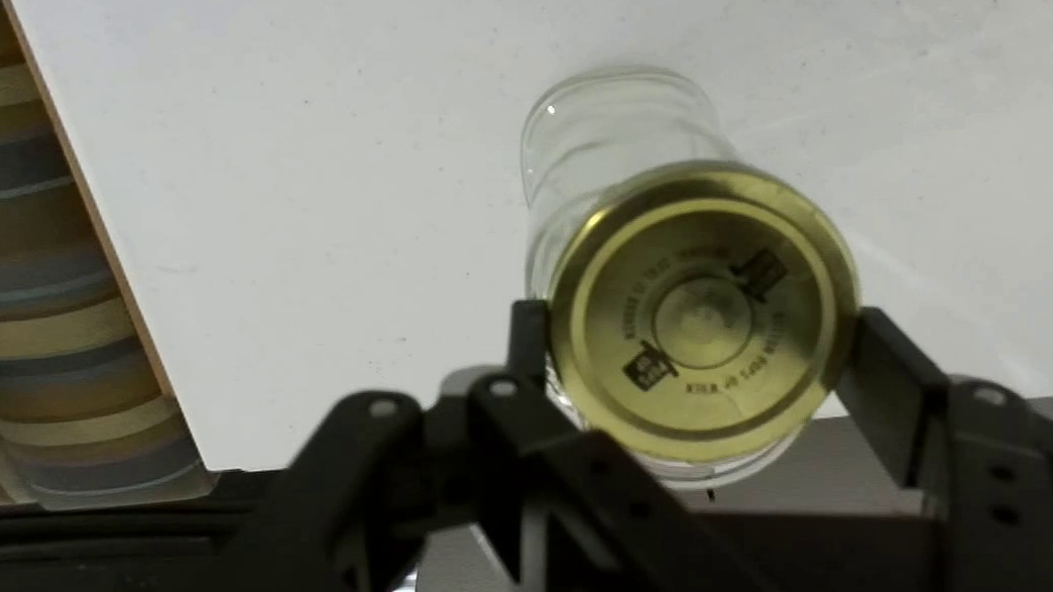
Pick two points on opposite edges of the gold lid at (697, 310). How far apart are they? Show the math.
True span: about 6.2 cm
Edges: (574, 235), (829, 390)
Apparent span = sqrt((829 - 574)^2 + (390 - 235)^2) = 298 px
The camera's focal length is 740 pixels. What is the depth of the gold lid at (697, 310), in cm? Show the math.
Depth = focal length * true span / apparent span = 740 * 6.2 / 298 = 15.4 cm
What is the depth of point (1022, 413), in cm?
11.8
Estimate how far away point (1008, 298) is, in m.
0.386
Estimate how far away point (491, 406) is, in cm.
11.6
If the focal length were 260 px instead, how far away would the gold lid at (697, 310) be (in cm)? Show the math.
Depth = focal length * true span / apparent span = 260 * 6.2 / 298 = 5.4 cm
